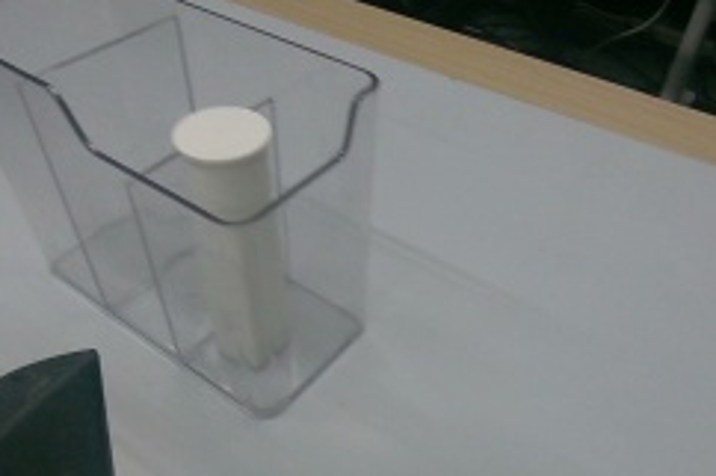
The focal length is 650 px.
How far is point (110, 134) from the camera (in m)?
0.212
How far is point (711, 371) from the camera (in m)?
0.237
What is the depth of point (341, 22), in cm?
47.3
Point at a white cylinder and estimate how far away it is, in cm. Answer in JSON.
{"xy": [223, 134], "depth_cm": 17.2}
